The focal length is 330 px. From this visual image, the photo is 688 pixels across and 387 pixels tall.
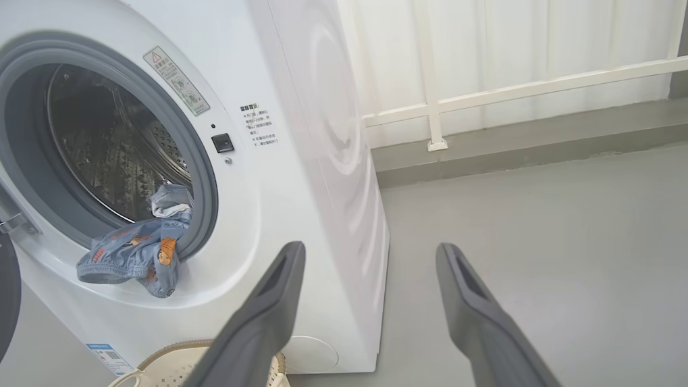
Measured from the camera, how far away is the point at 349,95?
680mm

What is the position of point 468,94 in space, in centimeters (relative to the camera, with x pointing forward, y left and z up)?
(124.6, -45.9, 36.7)

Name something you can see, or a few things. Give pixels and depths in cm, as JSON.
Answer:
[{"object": "white rail", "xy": [570, 82], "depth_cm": 113.0}, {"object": "low grey ledge", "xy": [570, 138], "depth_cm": 108.5}]

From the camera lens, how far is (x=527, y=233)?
83.1 cm

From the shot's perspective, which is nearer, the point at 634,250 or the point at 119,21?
the point at 119,21

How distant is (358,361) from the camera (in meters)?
0.56

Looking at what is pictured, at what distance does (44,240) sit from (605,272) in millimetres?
1071

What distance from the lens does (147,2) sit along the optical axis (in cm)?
34.8

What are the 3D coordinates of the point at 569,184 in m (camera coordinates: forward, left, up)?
(0.972, -0.681, 0.028)

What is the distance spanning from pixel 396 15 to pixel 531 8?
43.3 centimetres

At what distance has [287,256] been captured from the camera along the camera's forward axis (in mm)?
99

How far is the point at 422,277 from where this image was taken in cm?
79.5

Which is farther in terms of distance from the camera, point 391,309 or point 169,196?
point 391,309

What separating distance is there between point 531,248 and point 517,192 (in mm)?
283

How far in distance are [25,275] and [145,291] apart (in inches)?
8.97

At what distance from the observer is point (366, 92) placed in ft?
4.30

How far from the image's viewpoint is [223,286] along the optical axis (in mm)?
534

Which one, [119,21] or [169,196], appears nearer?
[119,21]
